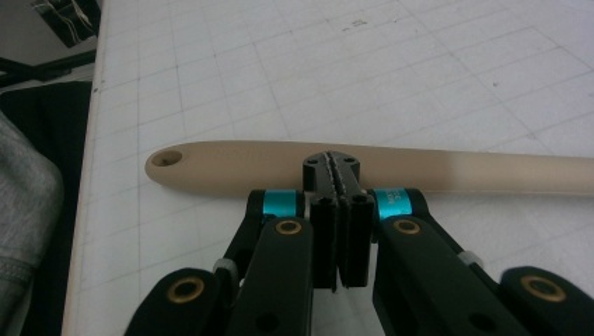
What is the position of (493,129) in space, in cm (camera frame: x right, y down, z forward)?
(8.4, -1.6, 12.9)

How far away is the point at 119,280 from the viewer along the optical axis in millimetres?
115

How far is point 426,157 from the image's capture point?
0.101 metres

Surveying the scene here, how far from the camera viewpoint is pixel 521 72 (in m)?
0.145

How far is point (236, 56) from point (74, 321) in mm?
147

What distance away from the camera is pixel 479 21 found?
0.169m

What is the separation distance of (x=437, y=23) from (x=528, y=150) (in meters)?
0.092

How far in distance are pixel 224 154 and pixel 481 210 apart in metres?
0.096

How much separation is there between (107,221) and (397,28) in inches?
7.04

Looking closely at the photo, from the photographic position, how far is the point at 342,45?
17.2 cm

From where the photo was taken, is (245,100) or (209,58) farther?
(209,58)

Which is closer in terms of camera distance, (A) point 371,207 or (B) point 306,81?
(A) point 371,207

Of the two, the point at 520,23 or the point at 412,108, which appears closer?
the point at 412,108

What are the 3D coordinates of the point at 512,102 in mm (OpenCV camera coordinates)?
(96, -29, 135)

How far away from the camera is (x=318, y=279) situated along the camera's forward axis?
7.6cm

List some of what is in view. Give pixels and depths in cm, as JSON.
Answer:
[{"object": "gridded mat", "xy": [433, 77], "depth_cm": 15.0}]

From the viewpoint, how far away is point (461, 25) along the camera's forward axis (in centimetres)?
16.8

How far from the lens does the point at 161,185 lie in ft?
0.447
